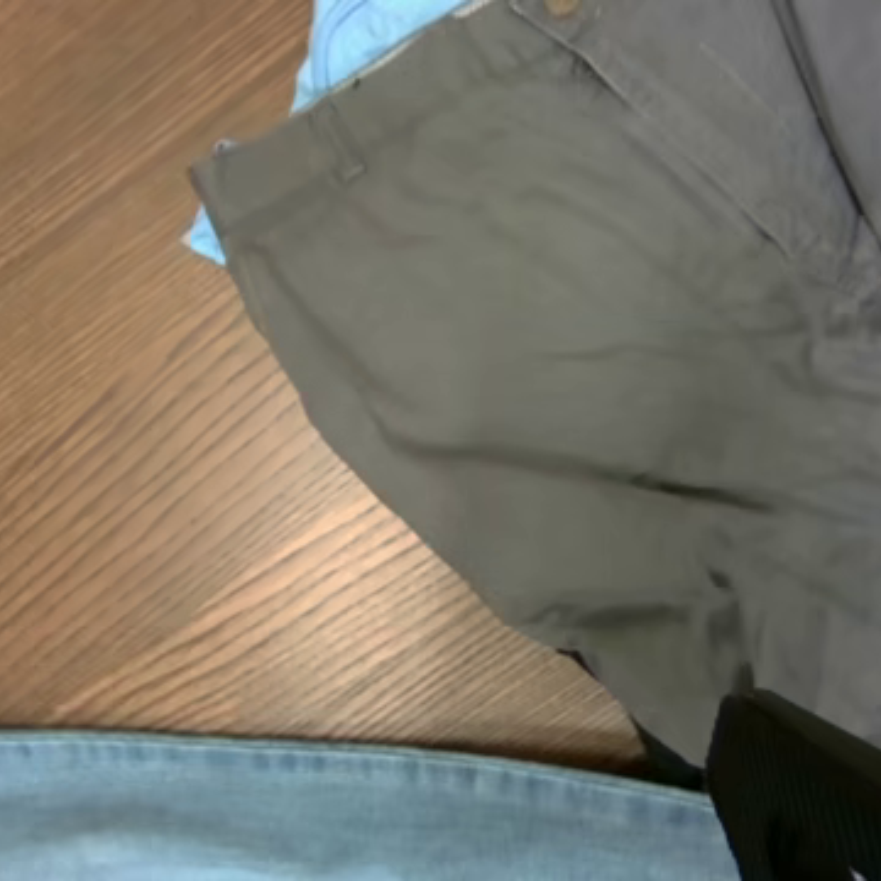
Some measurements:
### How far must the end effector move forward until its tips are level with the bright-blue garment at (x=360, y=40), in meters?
0.348 m

